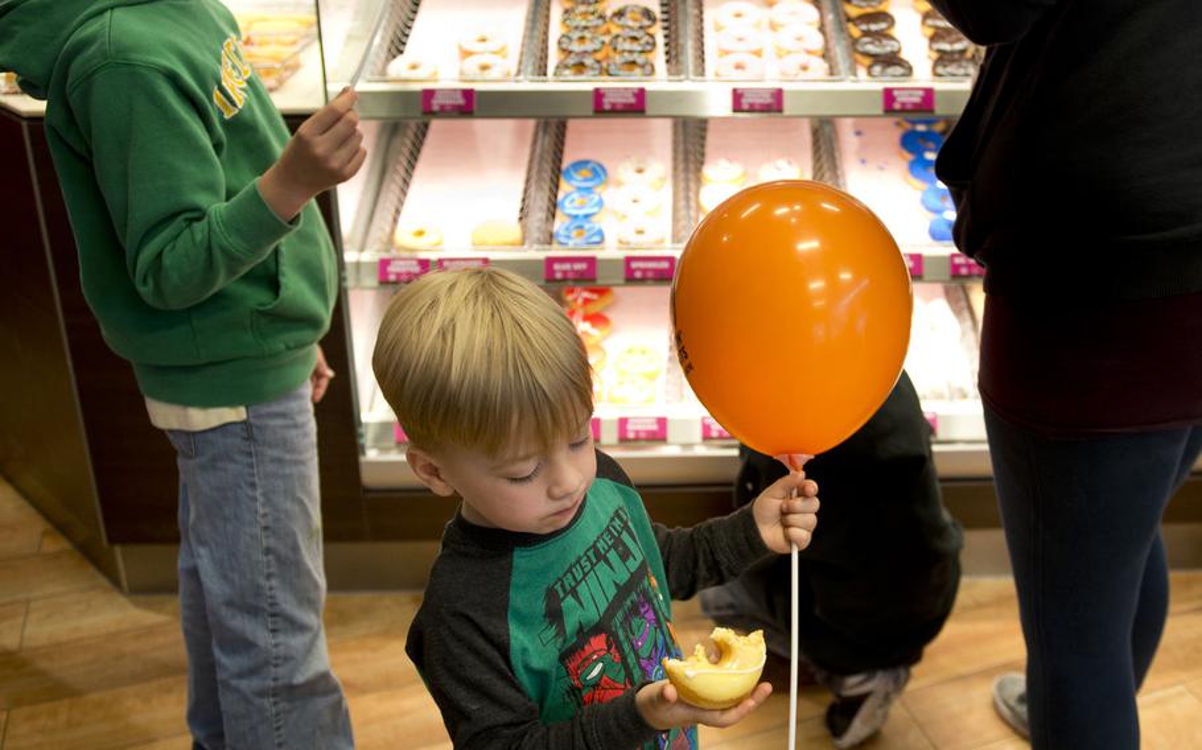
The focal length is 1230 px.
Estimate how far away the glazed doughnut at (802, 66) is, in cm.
250.8
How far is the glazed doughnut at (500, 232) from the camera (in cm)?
256.4
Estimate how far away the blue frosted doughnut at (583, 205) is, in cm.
263.5
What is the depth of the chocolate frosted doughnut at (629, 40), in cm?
252.5
